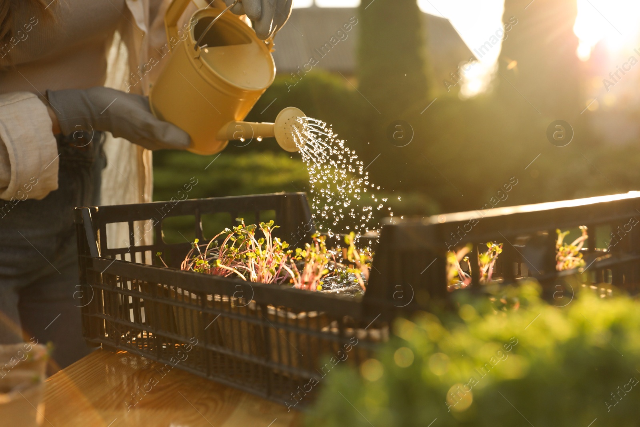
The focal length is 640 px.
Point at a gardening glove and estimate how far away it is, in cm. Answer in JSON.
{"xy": [115, 117], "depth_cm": 103.8}
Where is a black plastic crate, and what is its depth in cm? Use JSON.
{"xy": [216, 305], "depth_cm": 78.2}
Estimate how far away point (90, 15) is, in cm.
104.9
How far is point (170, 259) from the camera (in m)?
1.09
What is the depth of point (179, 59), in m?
1.04
